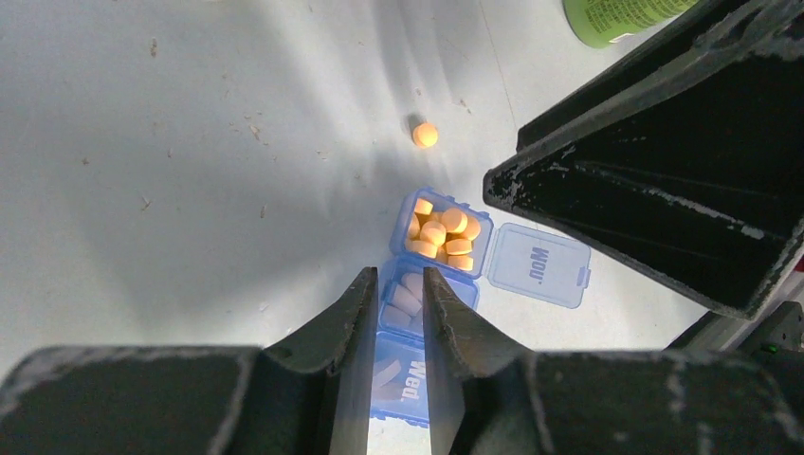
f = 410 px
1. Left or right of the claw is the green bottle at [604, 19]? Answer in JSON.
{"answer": "right"}
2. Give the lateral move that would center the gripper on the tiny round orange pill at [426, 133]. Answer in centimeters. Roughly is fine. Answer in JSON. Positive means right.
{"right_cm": 1}
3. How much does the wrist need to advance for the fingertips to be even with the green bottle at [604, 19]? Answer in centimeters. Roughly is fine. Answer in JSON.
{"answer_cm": 15}
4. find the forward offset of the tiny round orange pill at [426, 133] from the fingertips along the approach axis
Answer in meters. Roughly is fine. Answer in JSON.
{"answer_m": 0.06}
